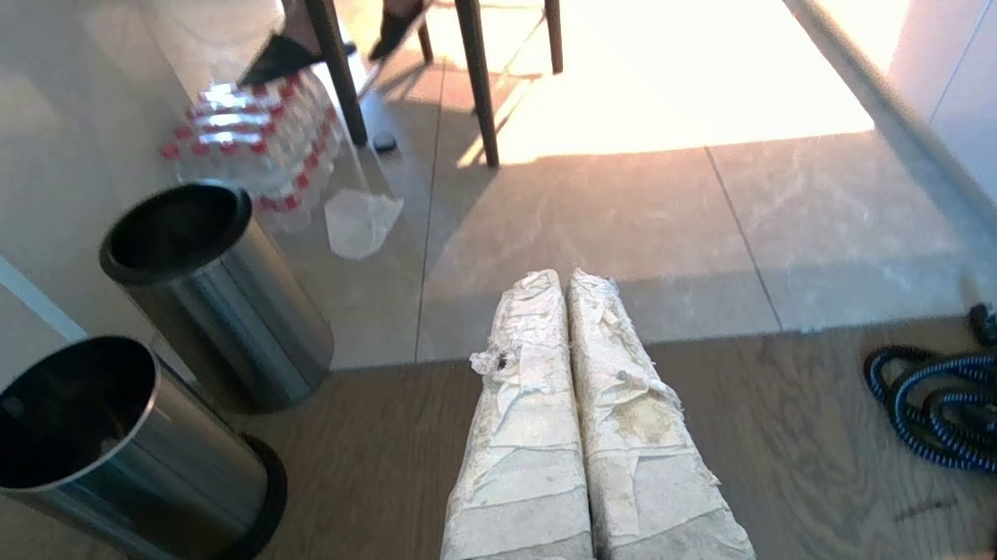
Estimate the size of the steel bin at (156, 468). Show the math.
Actual size ~ 36.6 cm
Edge pixels: (10, 382), (271, 537)
Apparent size = sqrt((271 - 10)**2 + (537 - 382)**2) = 304 px
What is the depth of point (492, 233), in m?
1.153
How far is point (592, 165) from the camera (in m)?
1.263
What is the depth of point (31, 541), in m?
0.840
